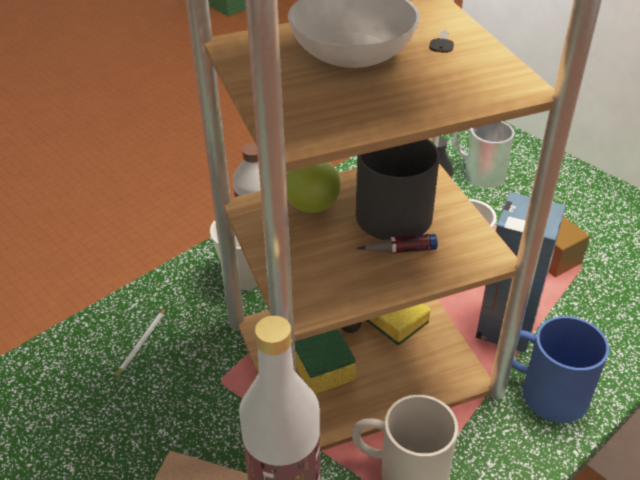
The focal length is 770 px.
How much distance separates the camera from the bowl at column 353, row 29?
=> 30.4 inches
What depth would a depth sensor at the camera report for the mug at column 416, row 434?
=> 35.3 inches
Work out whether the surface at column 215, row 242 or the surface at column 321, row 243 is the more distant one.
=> The surface at column 215, row 242
